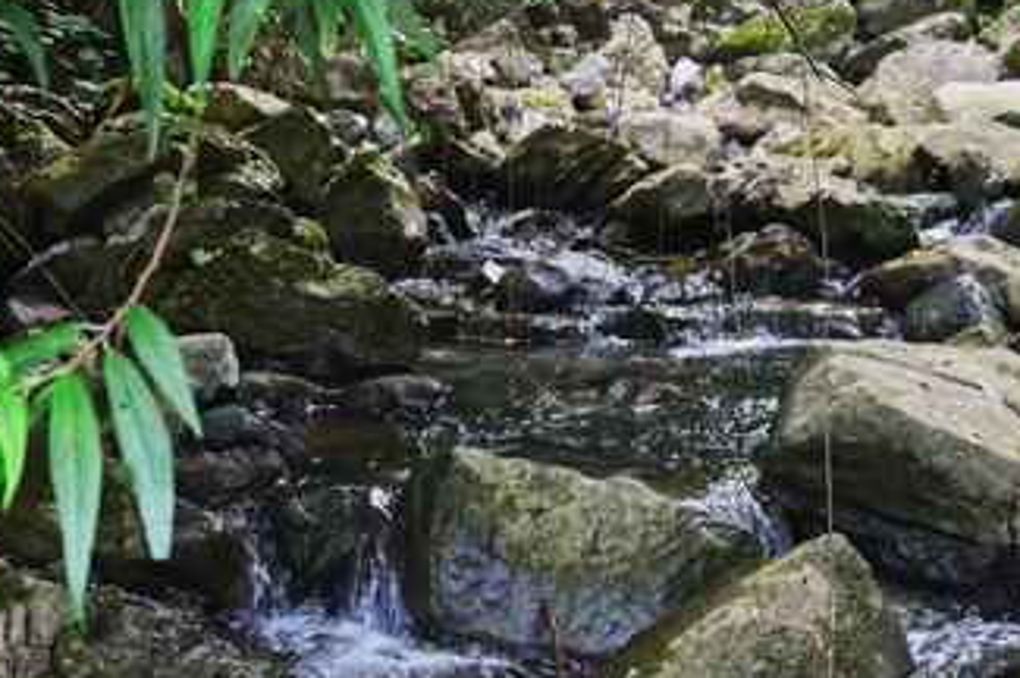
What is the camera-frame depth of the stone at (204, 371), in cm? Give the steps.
Opposite edges: (188, 333), (211, 400)
True size across the view ≈ 29.7 cm
Size in the image = √((211 − 188)² + (400 − 333)²) = 71 px
Focal length ≈ 1330 px
Depth = focal length × true size / size in the image = 1330 × 29.7 / 71 = 556.4 cm
